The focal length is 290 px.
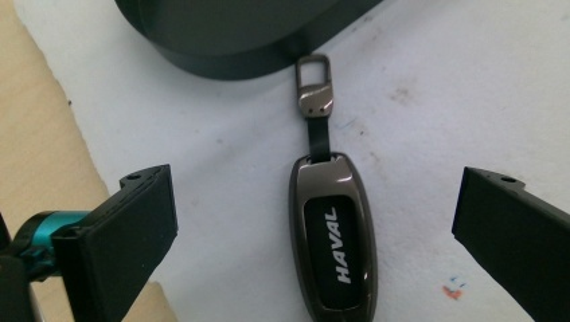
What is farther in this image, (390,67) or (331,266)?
(390,67)

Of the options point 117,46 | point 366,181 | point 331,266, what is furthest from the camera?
point 117,46

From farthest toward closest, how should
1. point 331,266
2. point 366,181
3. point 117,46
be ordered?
1. point 117,46
2. point 366,181
3. point 331,266

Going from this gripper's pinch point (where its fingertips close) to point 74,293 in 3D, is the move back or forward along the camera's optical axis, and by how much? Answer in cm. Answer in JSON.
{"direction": "back", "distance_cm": 5.9}

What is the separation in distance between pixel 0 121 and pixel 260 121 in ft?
0.67

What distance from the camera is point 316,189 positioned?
14.8cm

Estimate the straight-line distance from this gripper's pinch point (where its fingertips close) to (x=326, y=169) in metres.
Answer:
0.04

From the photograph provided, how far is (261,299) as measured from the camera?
0.518 feet

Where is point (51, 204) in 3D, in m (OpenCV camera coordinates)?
(-0.160, 0.030, 0.198)

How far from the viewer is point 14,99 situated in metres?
0.22

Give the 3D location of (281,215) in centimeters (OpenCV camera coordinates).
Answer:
(-0.2, 3.1, 16.6)

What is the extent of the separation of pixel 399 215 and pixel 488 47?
0.377ft

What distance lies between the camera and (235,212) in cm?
17.0

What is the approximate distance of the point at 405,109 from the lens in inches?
6.73

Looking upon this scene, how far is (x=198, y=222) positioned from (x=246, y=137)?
5.8cm

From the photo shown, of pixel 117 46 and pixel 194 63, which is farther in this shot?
pixel 117 46

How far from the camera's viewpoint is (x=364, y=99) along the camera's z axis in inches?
6.89

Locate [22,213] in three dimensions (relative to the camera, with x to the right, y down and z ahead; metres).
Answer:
(-0.182, 0.037, 0.200)

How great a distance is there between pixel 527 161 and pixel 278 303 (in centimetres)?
15.5

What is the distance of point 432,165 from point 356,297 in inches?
3.23

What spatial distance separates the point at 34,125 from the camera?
0.21m

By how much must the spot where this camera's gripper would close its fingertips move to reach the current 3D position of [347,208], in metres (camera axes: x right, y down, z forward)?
(0.022, 0.016, 0.033)

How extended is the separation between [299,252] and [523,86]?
0.16 m

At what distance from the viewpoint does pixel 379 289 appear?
15.2 cm

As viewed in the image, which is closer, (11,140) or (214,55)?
(214,55)

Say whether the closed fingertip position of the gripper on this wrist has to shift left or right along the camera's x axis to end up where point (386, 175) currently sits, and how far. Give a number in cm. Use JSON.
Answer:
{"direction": "right", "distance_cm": 4.7}

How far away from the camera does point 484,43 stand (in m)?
0.17
